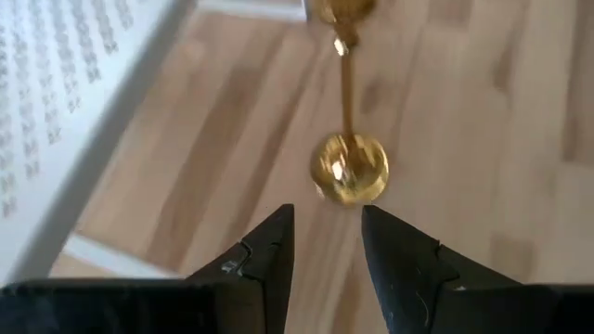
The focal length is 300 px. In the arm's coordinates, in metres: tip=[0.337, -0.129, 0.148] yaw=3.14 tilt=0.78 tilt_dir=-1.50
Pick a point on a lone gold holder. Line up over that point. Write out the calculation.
Lone gold holder: at (348, 167)
Going straight down, the gripper lands at: (325, 268)
Offset right in the image ≈ 0.023 m
Offset up in the image ≈ 0.081 m
Image right, in the arm's axes = (cos(yaw), sin(yaw)) = (cos(3.14), sin(3.14)) = (-1.000, 0.002)
Image up, in the arm's axes = (-sin(yaw), cos(yaw)) = (-0.002, -1.000)
Move = offset right · image right + offset up · image up = 0.023 · (-1.000, 0.002) + 0.081 · (-0.002, -1.000) = (-0.023, -0.081) m
Target = tip + move = (0.337, -0.129) + (-0.023, -0.081) = (0.314, -0.210) m
Length of the move = √((-0.023)² + (-0.081)²) = 0.084 m
Lined up before moving (within 0.02 m)? 0.084 ≥ 0.02, so no
